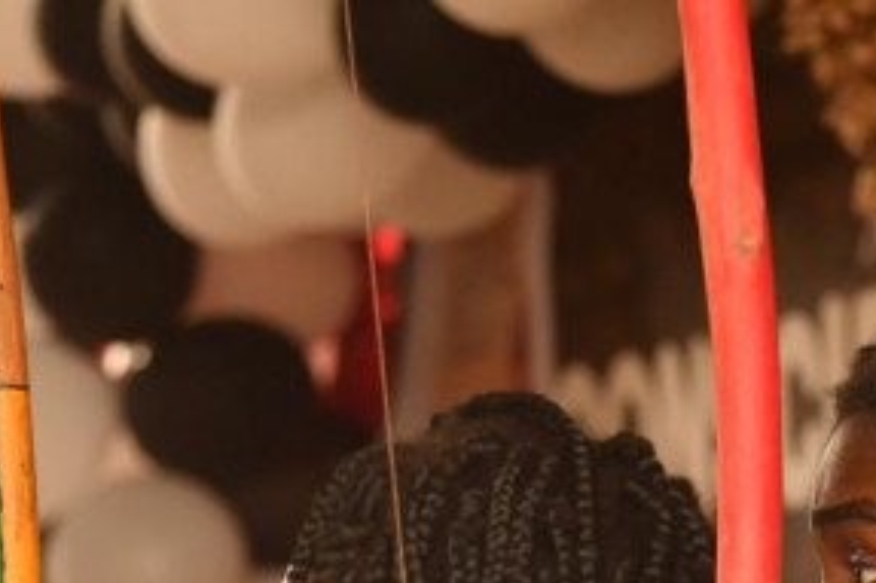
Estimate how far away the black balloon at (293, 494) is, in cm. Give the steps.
Edge pixels: (351, 418), (252, 558)
Real size ≈ 14.5 cm
Size in pixels = √((351 − 252)² + (558 − 418)²) = 171 px
Focal length ≈ 7050 px
Depth = focal length × real size / size in pixels = 7050 × 14.5 / 171 = 597.8 cm
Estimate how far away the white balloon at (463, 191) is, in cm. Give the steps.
Edge pixels: (382, 223), (526, 180)
Real size ≈ 12.3 cm
Size in pixels = √((526 − 382)² + (223 − 180)²) = 150 px
Depth = focal length × real size / size in pixels = 7050 × 12.3 / 150 = 578.1 cm
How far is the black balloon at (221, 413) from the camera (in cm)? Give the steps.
Edge pixels: (120, 401), (322, 401)
Real size ≈ 17.2 cm
Size in pixels = 322 − 120 = 202 px
Depth = focal length × real size / size in pixels = 7050 × 17.2 / 202 = 600.3 cm
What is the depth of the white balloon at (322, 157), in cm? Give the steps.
Edge pixels: (211, 140), (433, 140)
Real size ≈ 17.7 cm
Size in pixels = 433 − 211 = 222 px
Depth = focal length × real size / size in pixels = 7050 × 17.7 / 222 = 562.1 cm
